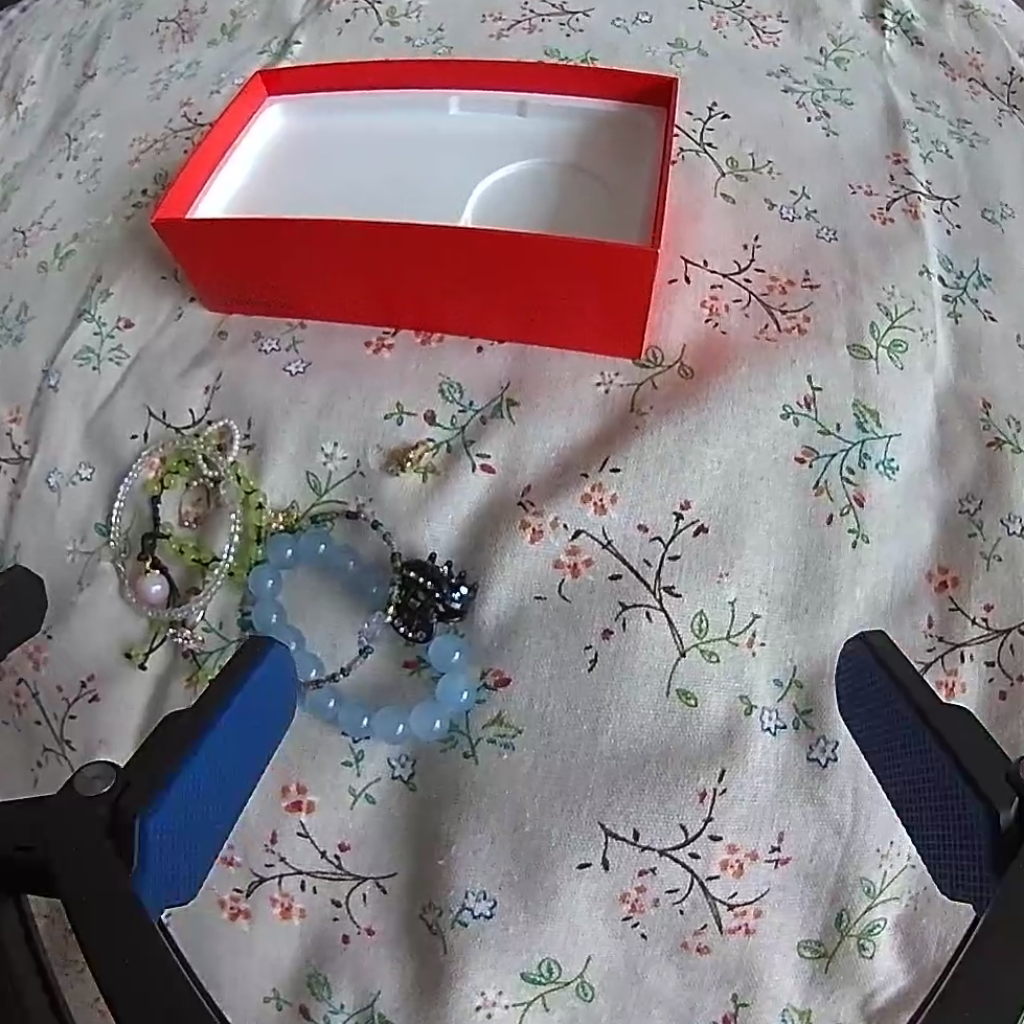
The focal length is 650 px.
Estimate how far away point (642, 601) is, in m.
0.182
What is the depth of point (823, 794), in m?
0.155
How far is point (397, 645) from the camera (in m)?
0.182
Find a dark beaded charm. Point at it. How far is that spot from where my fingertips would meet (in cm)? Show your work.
Where the fingertips would meet: at (575, 632), depth ≈ 12.9 cm
Dark beaded charm: at (428, 600), depth ≈ 18.1 cm
Forward = object depth - fingertip depth = 18.1 - 12.9 = 5.2 cm
Right of the fingertips ≈ -4.2 cm
Down from the fingertips ≈ 0.6 cm
Straight-line distance = √(forward² + right² + down²) = √(5.2² + (-4.2)² + 0.6²) = 6.7 cm
